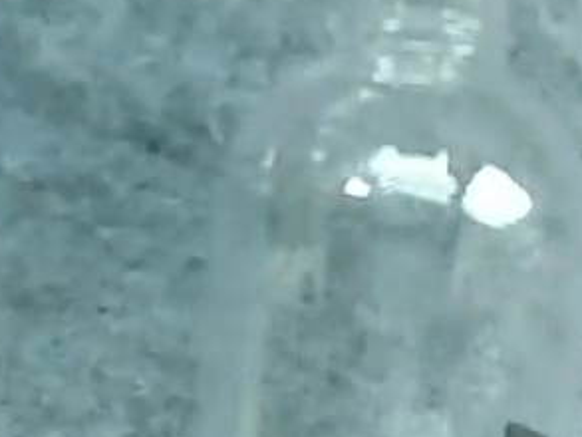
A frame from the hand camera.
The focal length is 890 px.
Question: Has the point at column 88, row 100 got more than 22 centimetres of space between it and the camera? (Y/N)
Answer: N

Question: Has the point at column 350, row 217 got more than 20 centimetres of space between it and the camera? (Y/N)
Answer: N

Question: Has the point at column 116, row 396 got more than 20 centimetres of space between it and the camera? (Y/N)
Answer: N

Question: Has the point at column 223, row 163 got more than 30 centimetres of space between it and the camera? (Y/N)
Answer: N

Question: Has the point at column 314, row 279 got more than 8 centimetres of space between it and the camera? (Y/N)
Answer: Y

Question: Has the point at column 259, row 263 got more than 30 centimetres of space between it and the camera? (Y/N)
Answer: N

